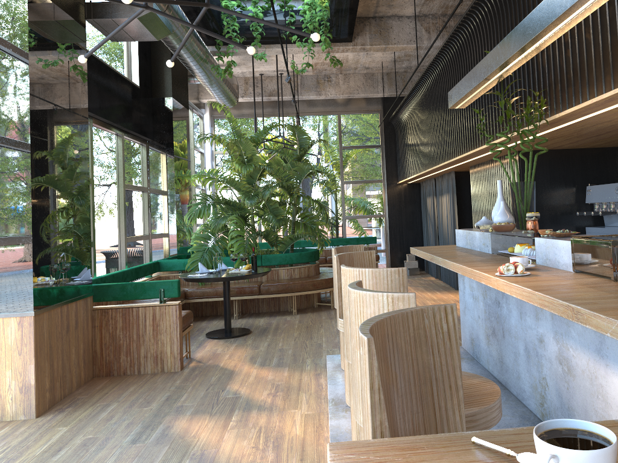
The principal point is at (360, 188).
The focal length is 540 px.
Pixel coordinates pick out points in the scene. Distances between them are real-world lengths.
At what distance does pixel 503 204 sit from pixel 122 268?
510 cm

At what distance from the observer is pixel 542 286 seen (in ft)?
7.21

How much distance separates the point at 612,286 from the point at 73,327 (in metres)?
4.30

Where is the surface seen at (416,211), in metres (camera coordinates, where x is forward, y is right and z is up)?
(12.30, 1.29, -0.53)

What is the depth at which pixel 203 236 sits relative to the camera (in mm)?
7981

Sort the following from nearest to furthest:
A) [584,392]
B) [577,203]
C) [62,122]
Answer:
[584,392], [62,122], [577,203]

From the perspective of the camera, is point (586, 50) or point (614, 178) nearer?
point (586, 50)

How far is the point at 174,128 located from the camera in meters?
8.09

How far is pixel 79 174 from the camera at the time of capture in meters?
4.83

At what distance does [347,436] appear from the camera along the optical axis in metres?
3.00

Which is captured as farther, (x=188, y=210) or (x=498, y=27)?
(x=188, y=210)

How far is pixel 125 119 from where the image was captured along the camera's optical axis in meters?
6.89

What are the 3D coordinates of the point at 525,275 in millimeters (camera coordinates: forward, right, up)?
(2565, 792, -418)

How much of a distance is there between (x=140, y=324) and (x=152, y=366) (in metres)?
0.41

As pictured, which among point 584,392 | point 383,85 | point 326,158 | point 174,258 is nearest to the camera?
point 584,392

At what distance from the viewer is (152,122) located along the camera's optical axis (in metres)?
8.00

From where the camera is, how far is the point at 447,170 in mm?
8801

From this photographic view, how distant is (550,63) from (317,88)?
7914 mm

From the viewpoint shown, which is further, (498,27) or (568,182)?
(568,182)

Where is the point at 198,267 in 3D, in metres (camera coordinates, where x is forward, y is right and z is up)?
(7.68, -2.32, -1.13)

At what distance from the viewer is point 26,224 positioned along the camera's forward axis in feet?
13.1

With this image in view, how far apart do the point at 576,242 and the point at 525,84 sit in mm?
2475

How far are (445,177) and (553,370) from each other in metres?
6.75
